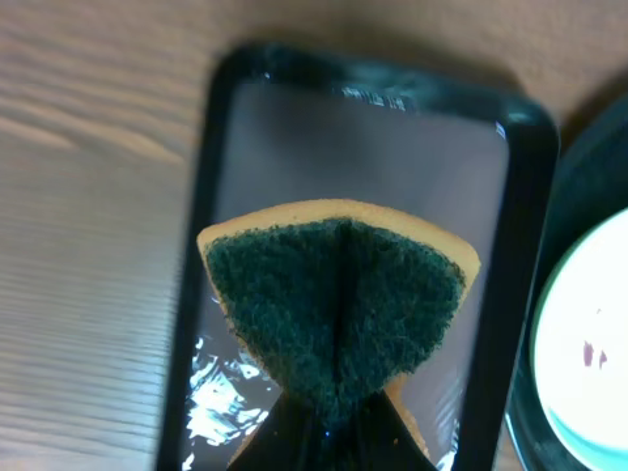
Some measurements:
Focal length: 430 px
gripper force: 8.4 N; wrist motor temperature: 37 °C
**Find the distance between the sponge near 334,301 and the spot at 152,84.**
As the crow flies, the sponge near 334,301 to the spot at 152,84 is 20.9 cm.

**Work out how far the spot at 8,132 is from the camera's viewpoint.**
From the viewpoint of this photo, the spot at 8,132 is 24.2 cm away.

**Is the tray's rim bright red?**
No, it's black.

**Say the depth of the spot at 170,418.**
The z-distance from the camera to the spot at 170,418 is 24.4 cm.

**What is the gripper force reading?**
The gripper force is 8.4 N.

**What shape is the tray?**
Rectangular with rounded corners

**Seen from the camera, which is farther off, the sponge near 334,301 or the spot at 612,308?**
As for the sponge near 334,301 and the spot at 612,308, the farther away is the spot at 612,308.

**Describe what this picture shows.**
A gripper pinches a sponge above a tray on a wooden surface, with round dishware at the right edge.

